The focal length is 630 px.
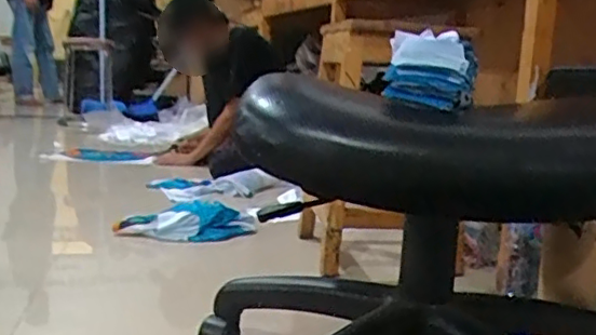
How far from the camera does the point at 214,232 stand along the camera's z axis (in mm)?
1557

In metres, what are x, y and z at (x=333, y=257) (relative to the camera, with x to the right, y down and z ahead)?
(0.073, 0.189, 1.324)

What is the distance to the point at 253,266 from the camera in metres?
1.607

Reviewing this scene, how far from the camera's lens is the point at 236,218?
160.1 centimetres

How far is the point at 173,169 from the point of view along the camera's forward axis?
8.331 ft

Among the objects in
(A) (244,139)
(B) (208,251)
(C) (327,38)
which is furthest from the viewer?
(B) (208,251)

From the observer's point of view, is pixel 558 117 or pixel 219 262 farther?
pixel 219 262

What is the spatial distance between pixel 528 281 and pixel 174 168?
172.8 cm

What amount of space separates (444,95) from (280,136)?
15.9 centimetres

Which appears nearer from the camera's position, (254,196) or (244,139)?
(244,139)

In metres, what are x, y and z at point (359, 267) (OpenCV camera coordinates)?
(0.134, 0.219, 1.389)

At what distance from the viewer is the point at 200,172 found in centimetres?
251.9

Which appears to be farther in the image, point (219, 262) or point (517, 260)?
point (219, 262)

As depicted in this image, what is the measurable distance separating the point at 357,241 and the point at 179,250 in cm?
43.0

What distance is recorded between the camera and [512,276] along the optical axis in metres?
1.055

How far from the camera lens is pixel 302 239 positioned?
158.3 cm

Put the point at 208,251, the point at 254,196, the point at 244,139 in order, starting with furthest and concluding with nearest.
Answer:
1. the point at 254,196
2. the point at 208,251
3. the point at 244,139

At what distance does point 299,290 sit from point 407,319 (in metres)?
0.196

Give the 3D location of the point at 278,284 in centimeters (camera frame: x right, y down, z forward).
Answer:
(-3.0, 17.4, 94.1)

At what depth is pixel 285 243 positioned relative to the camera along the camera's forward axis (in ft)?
5.200

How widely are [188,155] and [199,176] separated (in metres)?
0.096

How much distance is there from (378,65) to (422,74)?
718 mm

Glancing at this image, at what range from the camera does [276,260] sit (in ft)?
5.236
